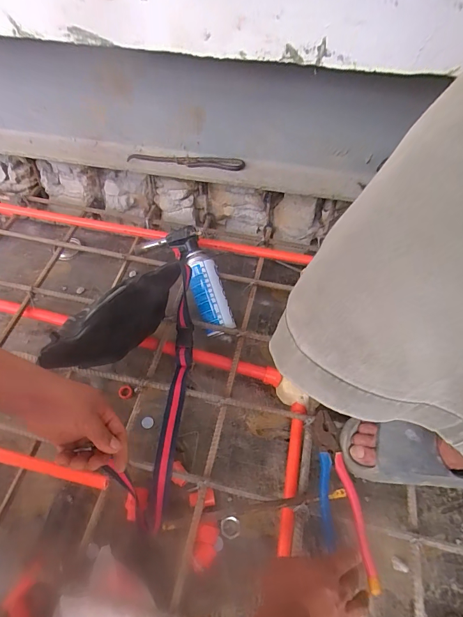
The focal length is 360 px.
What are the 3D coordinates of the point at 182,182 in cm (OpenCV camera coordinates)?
(-12.5, -31.1, 91.7)

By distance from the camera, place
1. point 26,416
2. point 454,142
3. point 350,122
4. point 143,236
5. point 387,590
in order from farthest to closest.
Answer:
1. point 143,236
2. point 350,122
3. point 387,590
4. point 26,416
5. point 454,142

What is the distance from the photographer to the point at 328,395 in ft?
0.845

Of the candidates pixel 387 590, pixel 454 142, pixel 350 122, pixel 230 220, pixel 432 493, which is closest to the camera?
pixel 454 142

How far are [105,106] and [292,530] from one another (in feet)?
3.071

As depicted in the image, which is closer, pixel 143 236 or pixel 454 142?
pixel 454 142

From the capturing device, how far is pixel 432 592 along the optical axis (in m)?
0.554

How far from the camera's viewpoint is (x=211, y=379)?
0.745m

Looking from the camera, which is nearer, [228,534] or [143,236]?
[228,534]

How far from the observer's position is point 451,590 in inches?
21.52

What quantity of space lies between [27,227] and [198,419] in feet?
2.623

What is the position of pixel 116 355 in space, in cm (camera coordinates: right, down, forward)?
(-21.4, 8.8, 64.9)

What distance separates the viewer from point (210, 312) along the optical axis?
0.756 m

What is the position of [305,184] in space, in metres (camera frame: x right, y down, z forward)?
(0.168, -0.281, 0.869)

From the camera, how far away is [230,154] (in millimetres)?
877

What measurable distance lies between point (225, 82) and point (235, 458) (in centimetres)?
69.9

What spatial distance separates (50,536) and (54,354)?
1.011ft

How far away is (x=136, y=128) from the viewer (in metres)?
0.875

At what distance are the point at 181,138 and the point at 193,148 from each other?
0.118ft

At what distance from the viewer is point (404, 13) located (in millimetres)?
571

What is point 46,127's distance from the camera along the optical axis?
937mm

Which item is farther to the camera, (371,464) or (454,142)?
(371,464)

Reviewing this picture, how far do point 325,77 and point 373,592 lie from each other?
80.5cm
